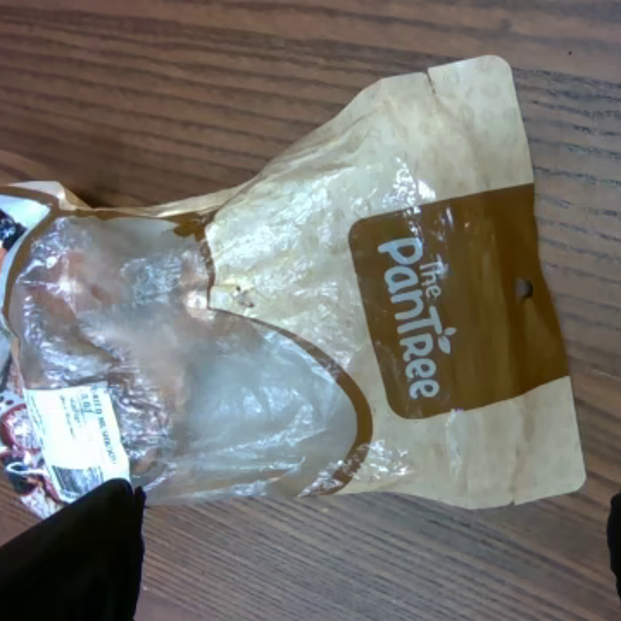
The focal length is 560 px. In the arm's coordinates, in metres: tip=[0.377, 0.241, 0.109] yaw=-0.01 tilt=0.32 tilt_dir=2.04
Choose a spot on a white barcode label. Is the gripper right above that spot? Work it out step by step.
White barcode label: at (71, 413)
Where the gripper would land: (432, 377)
Gap right in the picture ~ -0.131 m
Gap up in the picture ~ -0.019 m
Picture right, in the arm's axes = (cos(yaw), sin(yaw)) = (cos(-0.01), sin(-0.01)) = (1.000, -0.010)
Picture up, in the arm's axes = (-sin(yaw), cos(yaw)) = (0.010, 1.000)
Move = gap right * picture right + gap up * picture up = -0.131 * (1.000, -0.010) + (-0.019) * (0.010, 1.000) = (-0.131, -0.018) m
Target = tip + move = (0.377, 0.241) + (-0.131, -0.018) = (0.246, 0.223) m
Length of the move = sqrt((-0.131)**2 + (-0.018)**2) = 0.132 m
Lined up (within 0.02 m)? 0.132 >= 0.02, so no
